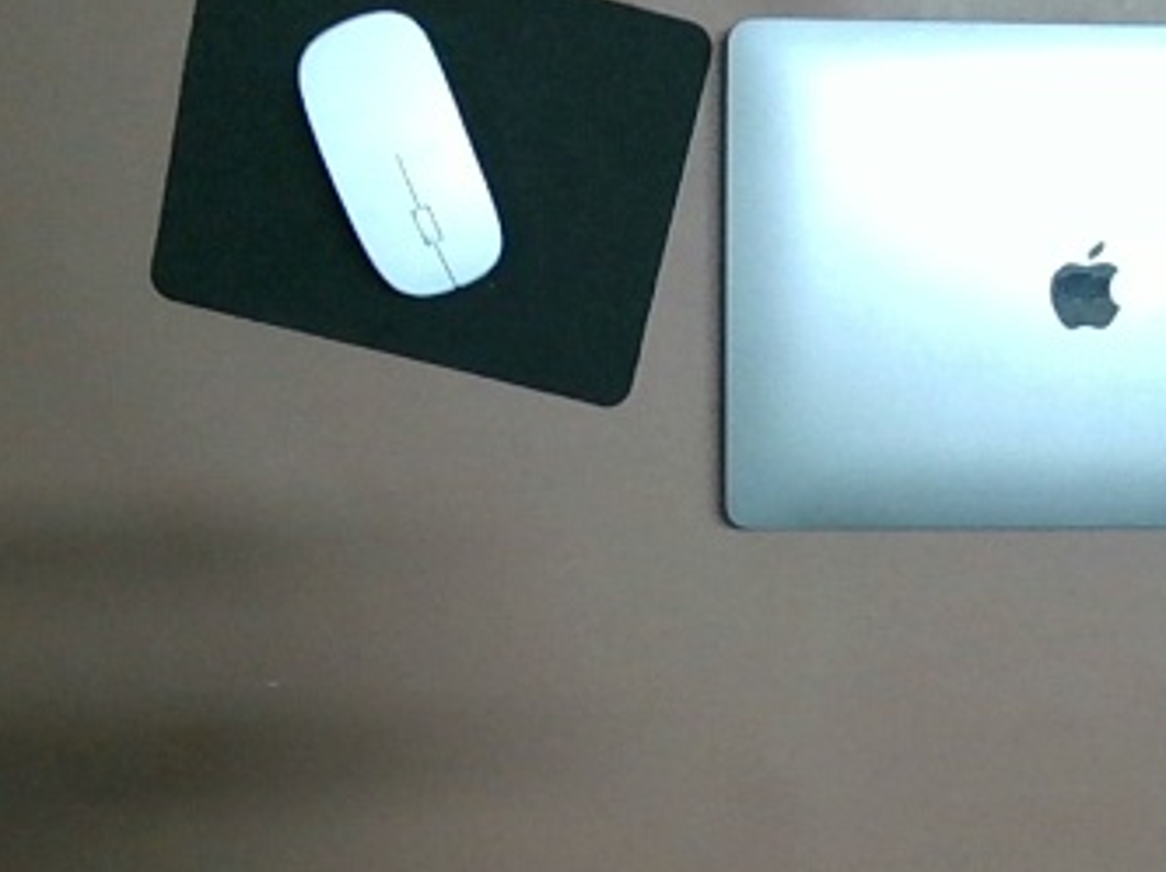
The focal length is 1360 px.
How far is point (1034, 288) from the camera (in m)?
0.578
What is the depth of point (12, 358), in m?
0.572
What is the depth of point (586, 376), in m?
0.583
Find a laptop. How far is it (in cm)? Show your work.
Pixel: (1066, 274)
Opposite edges: (1087, 29), (1087, 527)
Span in pixels = 527 − 29 = 498 px
Real span ≈ 20.9 cm
Depth = focal length × real span ÷ span in pixels = 1360 × 20.9 ÷ 498 = 57.1 cm
